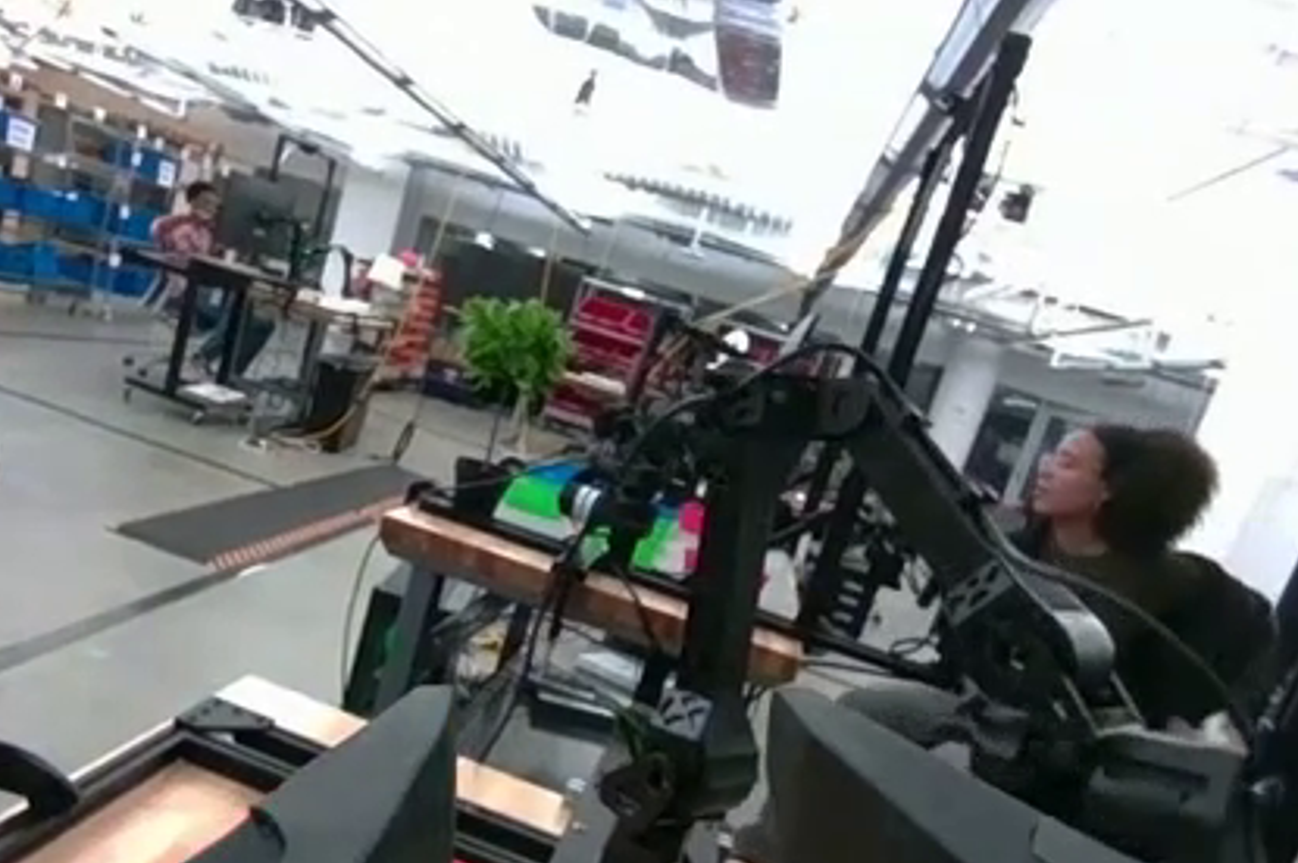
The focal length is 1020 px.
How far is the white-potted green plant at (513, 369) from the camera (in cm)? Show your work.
Real size ≈ 19.6 cm
Opposite edges: (475, 380), (568, 355)
Size in the image = sqrt((568 - 475)^2 + (380 - 355)^2) = 96 px
Depth = focal length * real size / size in the image = 1020 * 19.6 / 96 = 208.2 cm
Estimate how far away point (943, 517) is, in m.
0.641
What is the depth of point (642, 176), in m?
5.176
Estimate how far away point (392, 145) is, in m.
5.482
